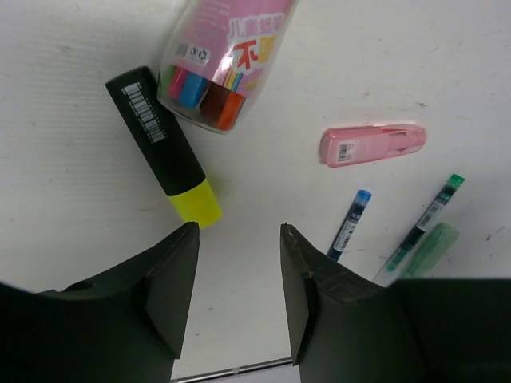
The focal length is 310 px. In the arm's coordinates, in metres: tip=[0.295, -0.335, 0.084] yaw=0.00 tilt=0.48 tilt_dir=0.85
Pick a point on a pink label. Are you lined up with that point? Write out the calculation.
Pink label: pixel (229, 39)
Where the gripper would land: (207, 167)
Offset right in the image: about 0.006 m
Offset up in the image: about 0.079 m
Image right, in the arm's axes = (cos(yaw), sin(yaw)) = (cos(0.00), sin(0.00)) = (1.000, 0.000)
Image up, in the arm's axes = (-sin(yaw), cos(yaw)) = (0.000, 1.000)
Move = offset right * image right + offset up * image up = 0.006 * (1.000, 0.000) + 0.079 * (0.000, 1.000) = (0.006, 0.079) m
New position = tip + move = (0.295, -0.335) + (0.006, 0.079) = (0.301, -0.256) m
Length of the move = sqrt(0.006^2 + 0.079^2) = 0.079 m
Lined up (within 0.02 m)? 0.079 >= 0.02, so no
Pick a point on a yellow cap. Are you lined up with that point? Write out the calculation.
Yellow cap: pixel (196, 205)
Where the gripper would land: (207, 167)
Offset right in the image: about -0.012 m
Offset up in the image: about -0.018 m
Image right, in the arm's axes = (cos(yaw), sin(yaw)) = (cos(0.00), sin(0.00)) = (1.000, 0.000)
Image up, in the arm's axes = (-sin(yaw), cos(yaw)) = (0.000, 1.000)
Move = offset right * image right + offset up * image up = -0.012 * (1.000, 0.000) + (-0.018) * (0.000, 1.000) = (-0.012, -0.018) m
New position = tip + move = (0.295, -0.335) + (-0.012, -0.018) = (0.283, -0.353) m
Length of the move = sqrt((-0.012)^2 + (-0.018)^2) = 0.022 m
Lined up (within 0.02 m)? 0.022 >= 0.02, so no
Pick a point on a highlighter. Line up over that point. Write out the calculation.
Highlighter: pixel (153, 125)
Where the gripper would land: (207, 167)
Offset right in the image: about -0.030 m
Offset up in the image: about 0.036 m
Image right, in the arm's axes = (cos(yaw), sin(yaw)) = (cos(0.00), sin(0.00)) = (1.000, 0.000)
Image up, in the arm's axes = (-sin(yaw), cos(yaw)) = (0.000, 1.000)
Move = offset right * image right + offset up * image up = -0.030 * (1.000, 0.000) + 0.036 * (0.000, 1.000) = (-0.030, 0.036) m
New position = tip + move = (0.295, -0.335) + (-0.030, 0.036) = (0.265, -0.299) m
Length of the move = sqrt((-0.030)^2 + 0.036^2) = 0.047 m
Already lined up (within 0.02 m)? 0.047 >= 0.02, so no
